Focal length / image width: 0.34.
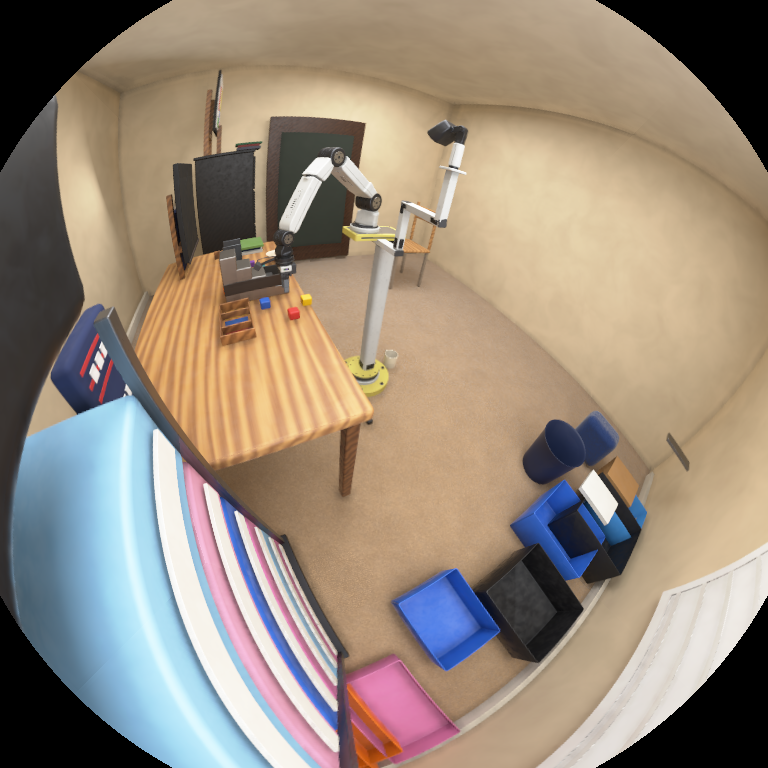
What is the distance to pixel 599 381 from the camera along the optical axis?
6.745 feet

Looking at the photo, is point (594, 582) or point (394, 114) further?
point (394, 114)

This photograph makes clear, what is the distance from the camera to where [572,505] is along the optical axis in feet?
3.84

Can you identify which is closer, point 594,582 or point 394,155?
point 594,582

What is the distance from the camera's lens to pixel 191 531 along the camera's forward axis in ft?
0.81

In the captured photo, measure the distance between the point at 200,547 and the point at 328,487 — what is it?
1.06 meters

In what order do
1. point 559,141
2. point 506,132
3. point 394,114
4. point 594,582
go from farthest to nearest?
point 394,114 → point 506,132 → point 559,141 → point 594,582

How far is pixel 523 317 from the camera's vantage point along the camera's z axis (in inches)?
106.97

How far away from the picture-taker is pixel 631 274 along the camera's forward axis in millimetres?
1459

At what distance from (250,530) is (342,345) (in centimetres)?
163.4

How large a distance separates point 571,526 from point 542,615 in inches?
21.23

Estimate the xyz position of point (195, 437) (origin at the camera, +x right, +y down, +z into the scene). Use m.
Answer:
(-0.494, 0.140, 0.561)

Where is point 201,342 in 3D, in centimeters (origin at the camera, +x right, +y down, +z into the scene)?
(-66.6, -15.1, 79.7)

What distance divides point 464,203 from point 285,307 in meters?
3.14

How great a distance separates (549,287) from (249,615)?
10.319 ft

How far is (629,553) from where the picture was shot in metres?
0.84

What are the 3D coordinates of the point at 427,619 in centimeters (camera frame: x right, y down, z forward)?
(20.0, 108.0, 86.1)

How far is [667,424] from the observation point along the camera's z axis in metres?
1.41

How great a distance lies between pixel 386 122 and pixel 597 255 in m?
2.85

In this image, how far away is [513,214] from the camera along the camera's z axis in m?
2.32

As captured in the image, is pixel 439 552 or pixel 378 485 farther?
pixel 378 485

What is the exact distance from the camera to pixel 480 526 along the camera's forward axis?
4.021ft

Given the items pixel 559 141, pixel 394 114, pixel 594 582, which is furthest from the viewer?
pixel 394 114
